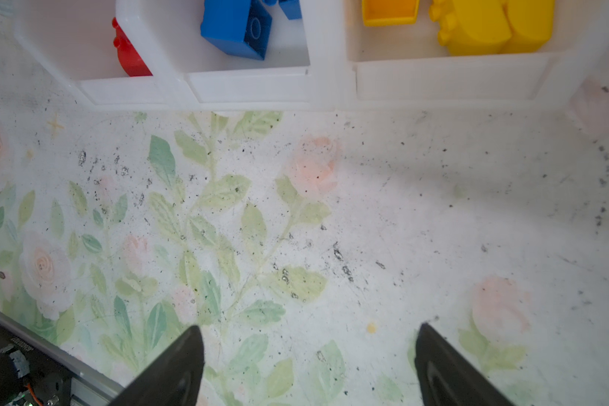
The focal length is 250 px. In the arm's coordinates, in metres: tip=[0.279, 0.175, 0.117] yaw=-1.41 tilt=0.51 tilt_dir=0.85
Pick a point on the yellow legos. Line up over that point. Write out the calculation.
Yellow legos: at (468, 10)
Where the gripper would land: (358, 249)
Offset right in the picture ~ 0.062 m
Offset up in the picture ~ 0.140 m
Picture right, in the arm's axes = (cos(yaw), sin(yaw)) = (cos(-1.41), sin(-1.41)) = (0.160, -0.987)
Picture up, in the arm's axes = (-sin(yaw), cos(yaw)) = (0.987, 0.160)
Move = offset right * picture right + offset up * picture up = 0.062 * (0.160, -0.987) + 0.140 * (0.987, 0.160) = (0.148, -0.039) m
New position = tip + move = (0.279, 0.175) + (0.148, -0.039) = (0.427, 0.136) m
Distance to move = sqrt(0.148**2 + (-0.039)**2) = 0.153 m
Lined up before moving (within 0.02 m)? 0.153 >= 0.02, so no
